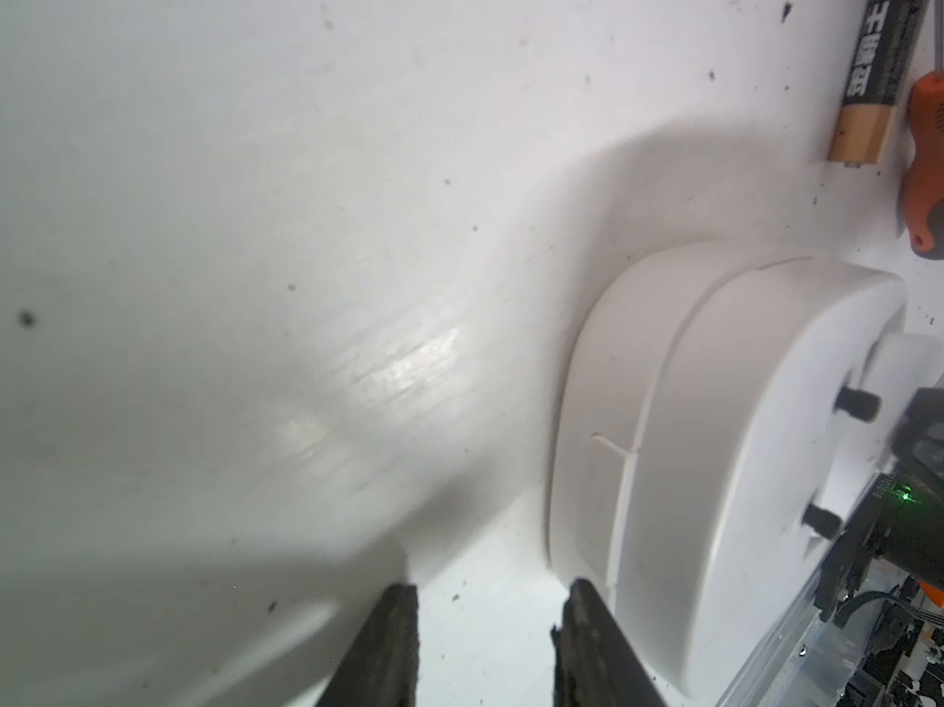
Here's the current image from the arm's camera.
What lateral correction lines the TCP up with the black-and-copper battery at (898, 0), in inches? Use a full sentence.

Centering the tool tip on the black-and-copper battery at (898, 0) calls for a sideways translation of 4.6 inches to the right.

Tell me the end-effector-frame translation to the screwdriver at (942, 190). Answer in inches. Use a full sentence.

In the gripper's own frame, the offset from the fingertips to the screwdriver at (942, 190) is 7.4 inches to the right, 1.7 inches up and 5.6 inches forward.

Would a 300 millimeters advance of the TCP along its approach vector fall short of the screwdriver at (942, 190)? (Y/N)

N

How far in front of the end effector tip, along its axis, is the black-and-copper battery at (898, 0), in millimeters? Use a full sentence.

The fingertips would draw even with the black-and-copper battery at (898, 0) after a forward move of 102 millimeters.

